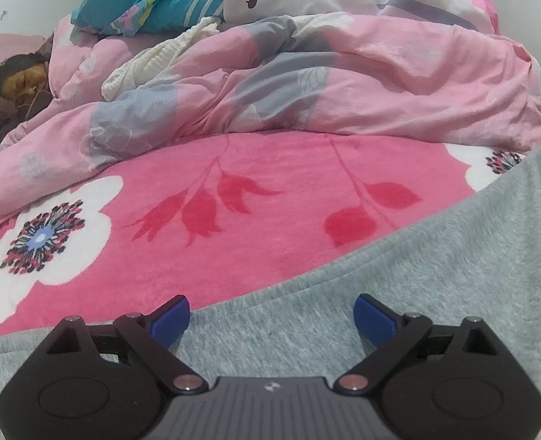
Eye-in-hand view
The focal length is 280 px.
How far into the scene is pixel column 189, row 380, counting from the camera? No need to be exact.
6 centimetres
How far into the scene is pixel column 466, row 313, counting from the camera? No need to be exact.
12 centimetres
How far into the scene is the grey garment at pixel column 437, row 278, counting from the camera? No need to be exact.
14 centimetres
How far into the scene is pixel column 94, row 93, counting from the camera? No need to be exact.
44 centimetres
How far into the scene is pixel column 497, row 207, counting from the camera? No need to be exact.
19 centimetres
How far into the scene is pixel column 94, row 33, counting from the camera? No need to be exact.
45 centimetres
